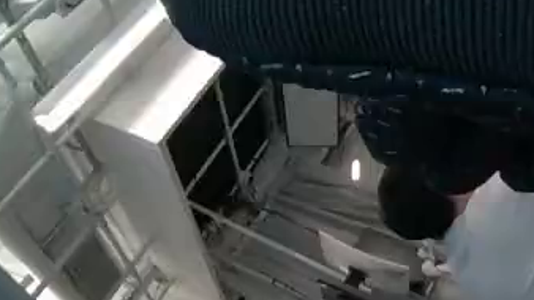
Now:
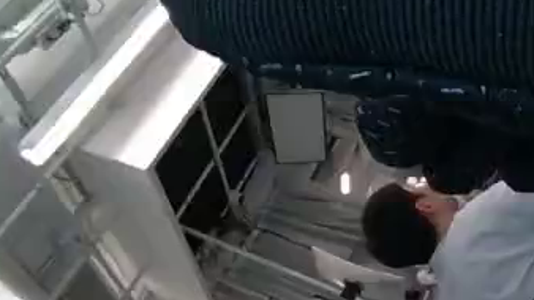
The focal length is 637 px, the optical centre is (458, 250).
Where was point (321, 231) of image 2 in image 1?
[328, 216]
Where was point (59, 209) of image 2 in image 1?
[68, 177]
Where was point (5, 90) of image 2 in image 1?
[21, 54]
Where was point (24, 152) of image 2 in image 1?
[37, 118]
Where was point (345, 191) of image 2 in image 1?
[355, 177]
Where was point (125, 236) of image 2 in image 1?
[133, 208]
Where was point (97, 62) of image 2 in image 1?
[115, 31]
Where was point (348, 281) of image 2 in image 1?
[353, 268]
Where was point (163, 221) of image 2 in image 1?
[171, 196]
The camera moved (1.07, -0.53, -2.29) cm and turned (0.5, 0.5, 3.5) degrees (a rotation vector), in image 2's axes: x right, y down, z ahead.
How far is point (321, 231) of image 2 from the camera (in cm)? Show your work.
Same point in image 1: (328, 216)
Lens distortion: small
Corrected for the turn = (328, 216) rotated by (-0.5, -0.5, -3.5) degrees = (321, 230)
Disparity in y = 230 - 231 = -1 px, too small to triangulate
Estimated depth ~ 503.6 cm
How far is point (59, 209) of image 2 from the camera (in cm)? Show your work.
Same point in image 1: (68, 177)
Lens distortion: small
Corrected for the turn = (68, 177) rotated by (-0.5, -0.5, -3.5) degrees = (57, 206)
Disparity in y = 206 - 209 = -3 px, too small to triangulate
Estimated depth ~ 316.8 cm
